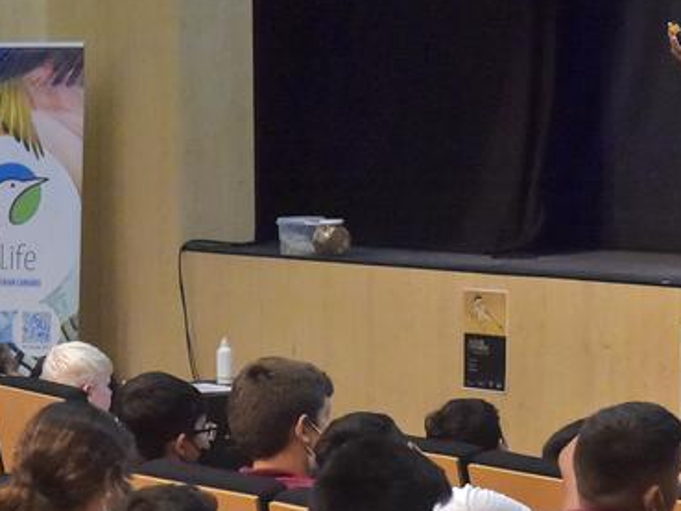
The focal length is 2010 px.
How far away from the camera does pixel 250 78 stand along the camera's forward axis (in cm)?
960

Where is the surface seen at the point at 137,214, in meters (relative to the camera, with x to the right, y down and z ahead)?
(-0.97, -0.19, 9.71)

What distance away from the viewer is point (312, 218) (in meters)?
9.33

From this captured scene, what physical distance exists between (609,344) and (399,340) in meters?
1.16

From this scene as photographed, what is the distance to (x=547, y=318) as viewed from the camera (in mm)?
7743

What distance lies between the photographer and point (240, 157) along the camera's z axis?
9607 millimetres

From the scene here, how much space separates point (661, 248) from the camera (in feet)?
29.4

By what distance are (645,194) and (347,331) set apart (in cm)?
154

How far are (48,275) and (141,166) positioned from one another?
0.70 m

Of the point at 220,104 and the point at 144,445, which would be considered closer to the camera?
the point at 144,445

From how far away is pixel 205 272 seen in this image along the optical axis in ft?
30.6

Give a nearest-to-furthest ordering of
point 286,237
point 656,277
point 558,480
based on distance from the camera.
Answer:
point 558,480
point 656,277
point 286,237

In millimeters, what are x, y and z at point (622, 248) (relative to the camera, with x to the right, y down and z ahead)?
(1281, -34, 9086)

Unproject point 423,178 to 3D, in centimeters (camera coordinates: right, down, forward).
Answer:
(39, -36, 939)

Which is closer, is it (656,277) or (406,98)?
(656,277)

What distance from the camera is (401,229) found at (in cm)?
951

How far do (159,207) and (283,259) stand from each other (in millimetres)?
923

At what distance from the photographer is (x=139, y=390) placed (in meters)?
4.44

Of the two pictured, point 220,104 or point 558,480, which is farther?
point 220,104

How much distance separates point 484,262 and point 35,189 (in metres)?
2.31

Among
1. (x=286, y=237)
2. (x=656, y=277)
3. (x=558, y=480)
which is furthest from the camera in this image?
(x=286, y=237)

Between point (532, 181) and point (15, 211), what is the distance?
247 cm

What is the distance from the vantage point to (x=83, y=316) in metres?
10.1
